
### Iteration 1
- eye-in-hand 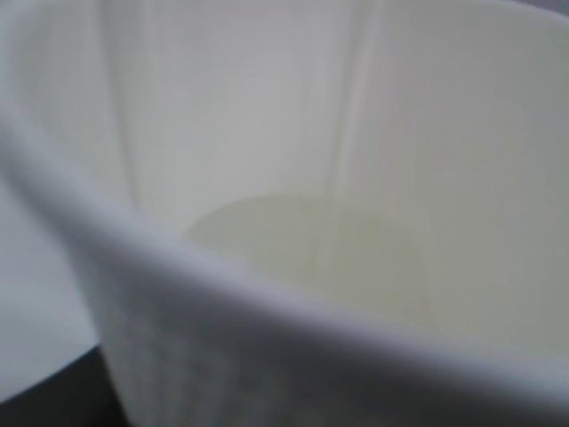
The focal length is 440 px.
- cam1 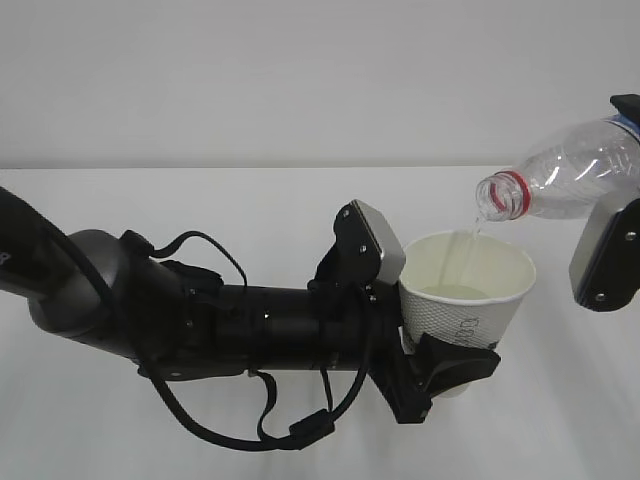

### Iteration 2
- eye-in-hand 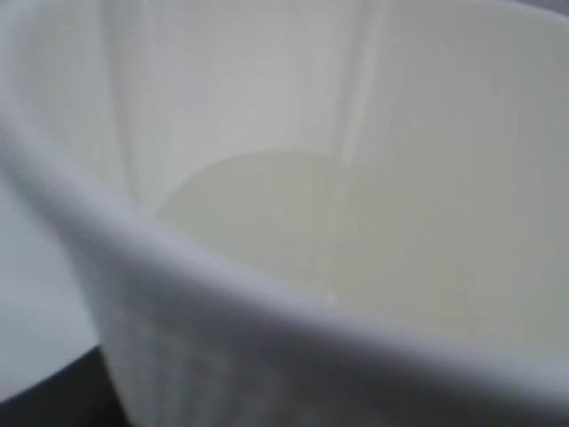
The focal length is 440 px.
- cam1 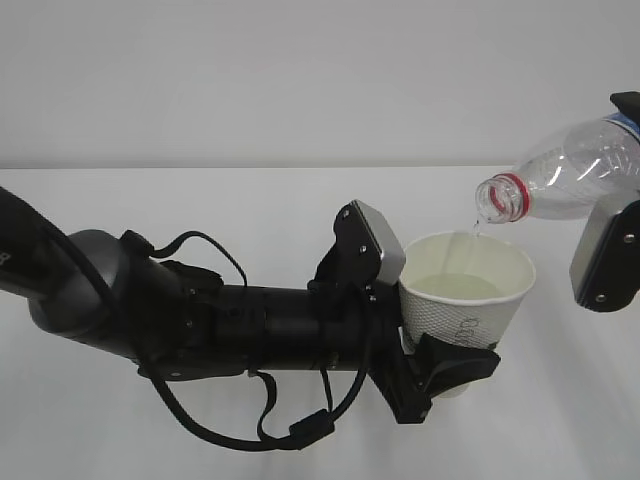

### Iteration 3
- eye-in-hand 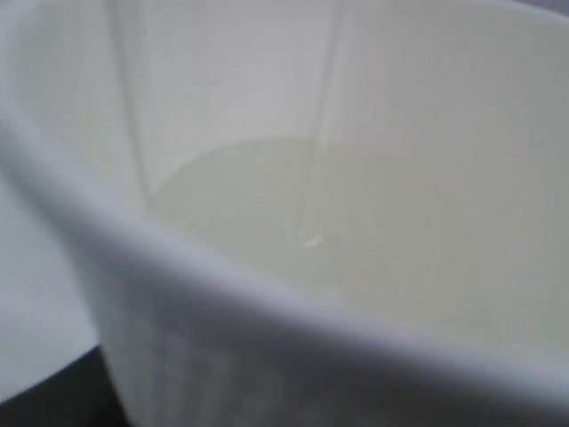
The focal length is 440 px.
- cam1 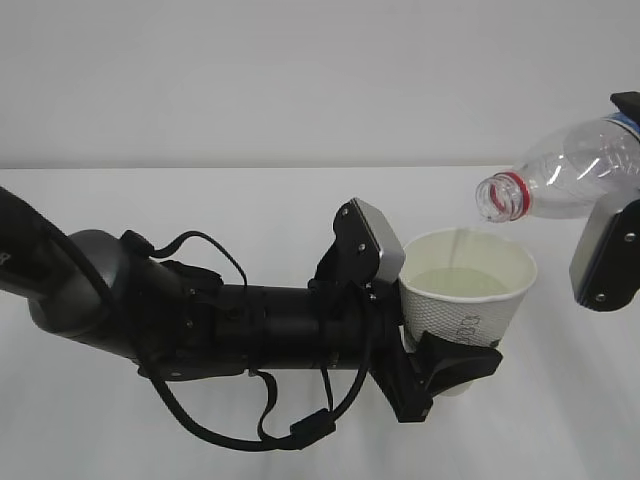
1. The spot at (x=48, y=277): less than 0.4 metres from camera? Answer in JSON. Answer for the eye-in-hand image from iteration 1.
{"value": true}
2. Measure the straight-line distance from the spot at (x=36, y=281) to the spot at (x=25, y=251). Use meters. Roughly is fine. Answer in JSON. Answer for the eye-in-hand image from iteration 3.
{"value_m": 0.03}
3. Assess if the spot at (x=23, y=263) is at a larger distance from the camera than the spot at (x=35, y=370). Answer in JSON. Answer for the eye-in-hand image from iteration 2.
{"value": true}
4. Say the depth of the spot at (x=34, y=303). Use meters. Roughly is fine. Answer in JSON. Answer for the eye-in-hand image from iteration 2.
{"value_m": 0.23}
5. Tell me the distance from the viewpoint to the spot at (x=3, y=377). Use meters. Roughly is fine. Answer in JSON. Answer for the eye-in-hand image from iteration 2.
{"value_m": 0.20}
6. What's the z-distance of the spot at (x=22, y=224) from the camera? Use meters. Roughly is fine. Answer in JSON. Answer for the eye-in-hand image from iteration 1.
{"value_m": 0.28}
